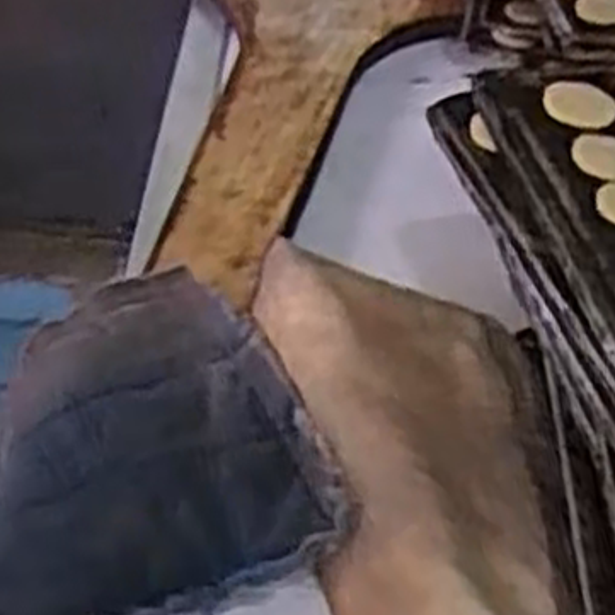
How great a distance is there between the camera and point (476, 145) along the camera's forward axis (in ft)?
1.92

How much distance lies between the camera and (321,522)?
1.725 feet

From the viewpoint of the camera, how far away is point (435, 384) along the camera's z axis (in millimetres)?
552

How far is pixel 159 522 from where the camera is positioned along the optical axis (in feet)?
1.68

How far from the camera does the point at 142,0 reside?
123.1 cm

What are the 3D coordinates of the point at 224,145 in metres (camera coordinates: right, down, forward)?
(-0.048, -0.091, 0.732)

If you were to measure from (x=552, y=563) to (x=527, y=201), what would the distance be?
15.0cm

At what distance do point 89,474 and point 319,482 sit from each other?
0.10 metres

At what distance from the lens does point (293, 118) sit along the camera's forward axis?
77.5 centimetres

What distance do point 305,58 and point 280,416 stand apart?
335mm

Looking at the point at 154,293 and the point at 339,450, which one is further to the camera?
the point at 154,293

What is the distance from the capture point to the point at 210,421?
0.56 m

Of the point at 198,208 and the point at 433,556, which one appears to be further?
the point at 198,208

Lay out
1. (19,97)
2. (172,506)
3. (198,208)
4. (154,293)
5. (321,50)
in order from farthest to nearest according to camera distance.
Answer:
(19,97), (321,50), (198,208), (154,293), (172,506)

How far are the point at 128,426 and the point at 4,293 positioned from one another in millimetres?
943

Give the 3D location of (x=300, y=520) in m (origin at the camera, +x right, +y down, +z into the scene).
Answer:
(-0.003, 0.088, 0.526)

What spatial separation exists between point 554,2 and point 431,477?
379 millimetres

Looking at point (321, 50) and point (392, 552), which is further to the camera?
point (321, 50)

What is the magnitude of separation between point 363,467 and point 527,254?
10.6cm

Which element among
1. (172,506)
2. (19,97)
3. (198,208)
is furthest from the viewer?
(19,97)

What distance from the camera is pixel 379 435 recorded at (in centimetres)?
52.0

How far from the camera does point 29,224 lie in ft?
5.00

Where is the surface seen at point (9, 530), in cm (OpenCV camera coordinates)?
(-12.0, 9.0, 50.4)
